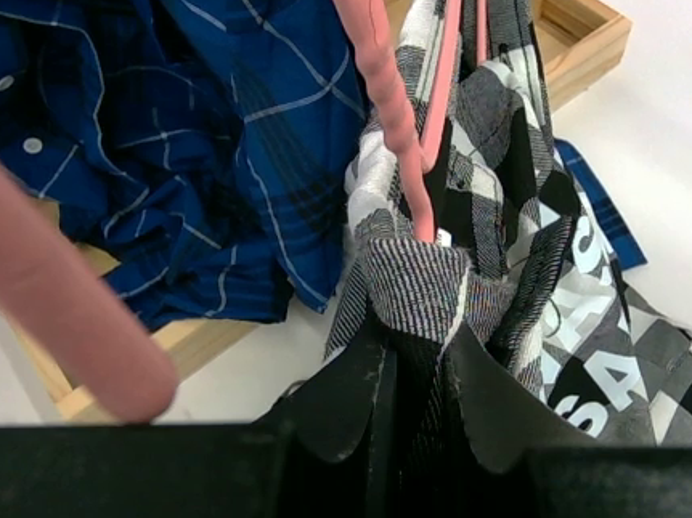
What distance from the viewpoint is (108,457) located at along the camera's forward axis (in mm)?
36

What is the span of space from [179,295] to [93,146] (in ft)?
0.390

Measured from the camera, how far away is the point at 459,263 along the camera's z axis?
0.116 meters

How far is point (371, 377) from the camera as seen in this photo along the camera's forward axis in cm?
9.9

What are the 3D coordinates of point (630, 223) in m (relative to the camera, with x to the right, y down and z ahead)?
(0.238, -0.029, 0.501)

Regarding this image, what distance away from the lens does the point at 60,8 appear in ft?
1.289

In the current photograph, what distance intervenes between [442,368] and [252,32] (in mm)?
210

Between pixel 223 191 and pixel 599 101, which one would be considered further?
pixel 599 101

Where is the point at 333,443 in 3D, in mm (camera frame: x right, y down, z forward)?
(-1, 21, 72)

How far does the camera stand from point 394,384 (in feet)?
0.333

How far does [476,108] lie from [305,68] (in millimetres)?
93

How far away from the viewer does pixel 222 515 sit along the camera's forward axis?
36mm

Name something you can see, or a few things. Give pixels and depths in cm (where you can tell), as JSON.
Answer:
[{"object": "hanger", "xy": [390, 108]}, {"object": "blue plaid shirt", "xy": [134, 60], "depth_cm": 46.7}]

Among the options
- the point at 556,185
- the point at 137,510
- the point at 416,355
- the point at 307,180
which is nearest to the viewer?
the point at 137,510

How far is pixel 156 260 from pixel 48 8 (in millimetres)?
188

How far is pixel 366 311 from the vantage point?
12.6 cm

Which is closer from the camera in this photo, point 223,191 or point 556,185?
point 556,185

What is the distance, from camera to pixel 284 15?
10.12 inches
